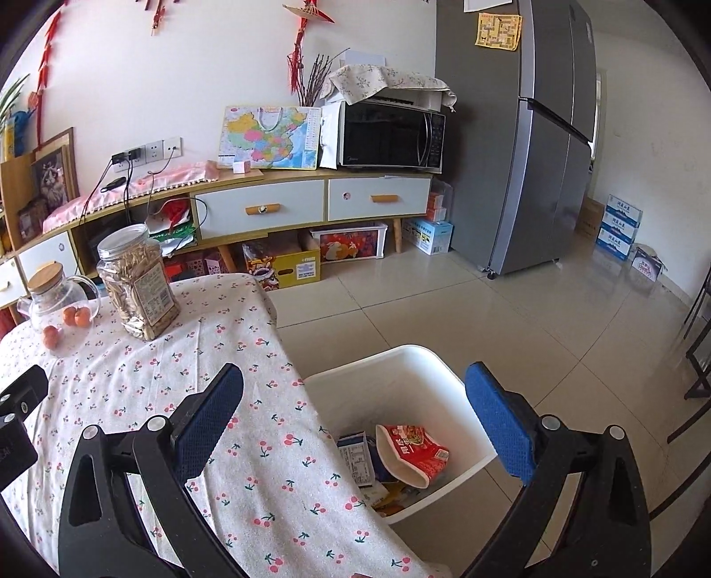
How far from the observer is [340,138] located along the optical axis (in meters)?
0.847

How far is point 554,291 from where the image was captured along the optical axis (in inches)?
42.90

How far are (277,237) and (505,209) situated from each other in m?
0.980

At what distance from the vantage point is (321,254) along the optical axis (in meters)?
1.153

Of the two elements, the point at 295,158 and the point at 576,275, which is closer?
the point at 295,158

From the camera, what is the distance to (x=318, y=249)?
3.295ft

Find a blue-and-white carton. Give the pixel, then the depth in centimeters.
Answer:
(355, 458), 40.8 centimeters

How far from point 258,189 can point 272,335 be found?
0.681 meters

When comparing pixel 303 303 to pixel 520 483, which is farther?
pixel 303 303

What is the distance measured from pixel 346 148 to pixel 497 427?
3.153 feet

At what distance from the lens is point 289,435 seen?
0.773ft

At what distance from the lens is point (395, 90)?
864 mm

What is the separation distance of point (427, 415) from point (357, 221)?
89.0 centimetres

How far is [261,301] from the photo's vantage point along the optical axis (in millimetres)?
425

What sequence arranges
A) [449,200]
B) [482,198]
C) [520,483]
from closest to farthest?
[520,483] → [482,198] → [449,200]

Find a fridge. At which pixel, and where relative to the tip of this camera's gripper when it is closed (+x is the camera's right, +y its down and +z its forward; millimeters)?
(524, 133), offset (650, -640, 652)

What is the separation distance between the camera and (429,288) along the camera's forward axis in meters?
1.062

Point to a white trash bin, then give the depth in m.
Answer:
[426,360], 0.407 m

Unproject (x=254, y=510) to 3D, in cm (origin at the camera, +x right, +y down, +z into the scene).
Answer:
(-8.5, 18.5, 16.3)

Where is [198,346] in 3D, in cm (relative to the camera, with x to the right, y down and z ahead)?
(-20.8, 7.4, 31.6)

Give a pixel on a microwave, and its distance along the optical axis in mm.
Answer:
(391, 133), 899 mm

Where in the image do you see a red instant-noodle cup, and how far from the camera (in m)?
(413,449), 0.395 m
